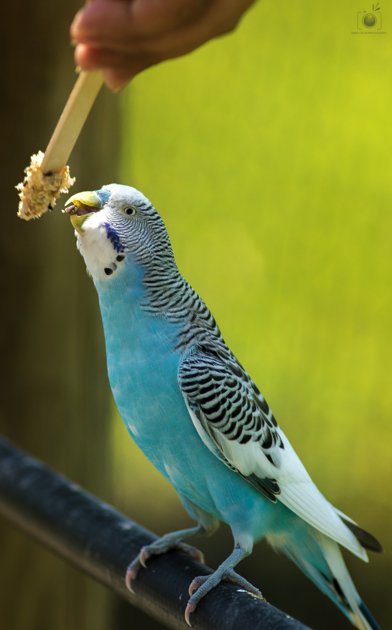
In camera coordinates, the spot at pixel (260, 438) has a depth of 16 inches.
The wooden stick is at a depth of 12 inches.
The depth at the spot at pixel (305, 493) is 16 inches.
The depth of the spot at pixel (187, 478) is 16 inches.
The depth of the spot at pixel (234, 407) is 15 inches.
